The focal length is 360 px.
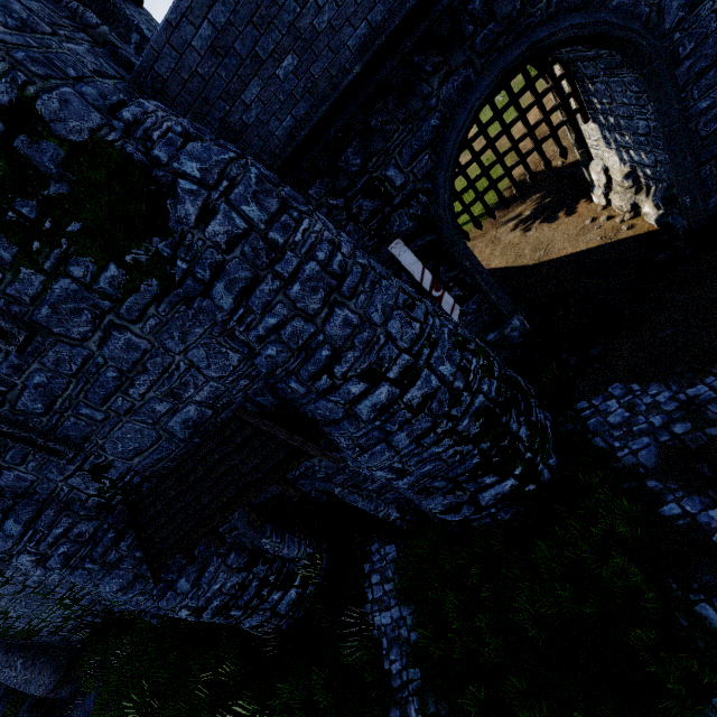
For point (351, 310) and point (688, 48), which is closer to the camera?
point (351, 310)

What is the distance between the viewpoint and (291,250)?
17.8 ft

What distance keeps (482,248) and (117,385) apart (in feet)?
48.6

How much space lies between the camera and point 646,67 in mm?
7062

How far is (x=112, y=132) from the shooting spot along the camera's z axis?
4500 mm

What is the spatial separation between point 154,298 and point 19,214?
1.78m

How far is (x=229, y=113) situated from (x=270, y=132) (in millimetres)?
754

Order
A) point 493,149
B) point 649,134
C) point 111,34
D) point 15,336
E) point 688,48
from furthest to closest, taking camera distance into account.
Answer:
point 493,149 → point 649,134 → point 688,48 → point 111,34 → point 15,336

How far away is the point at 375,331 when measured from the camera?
20.2ft

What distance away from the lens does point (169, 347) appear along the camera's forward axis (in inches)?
239

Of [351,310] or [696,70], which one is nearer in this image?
[351,310]

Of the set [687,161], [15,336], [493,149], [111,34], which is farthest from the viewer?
[493,149]

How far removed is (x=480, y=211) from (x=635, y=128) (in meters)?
9.17

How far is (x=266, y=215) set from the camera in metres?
5.13

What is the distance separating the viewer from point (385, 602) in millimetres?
9648

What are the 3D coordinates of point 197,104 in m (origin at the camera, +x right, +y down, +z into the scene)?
(-2.84, -4.49, 6.34)

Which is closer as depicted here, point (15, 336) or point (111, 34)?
point (15, 336)

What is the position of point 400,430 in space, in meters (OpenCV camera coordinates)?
(0.81, 1.40, 6.93)

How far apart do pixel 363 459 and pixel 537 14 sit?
29.4ft

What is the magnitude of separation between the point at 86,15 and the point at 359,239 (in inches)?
233

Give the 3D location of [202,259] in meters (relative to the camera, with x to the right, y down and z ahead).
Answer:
(-2.25, -1.43, 5.16)

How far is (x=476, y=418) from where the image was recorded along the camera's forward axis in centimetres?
726

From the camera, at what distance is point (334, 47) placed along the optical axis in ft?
20.0
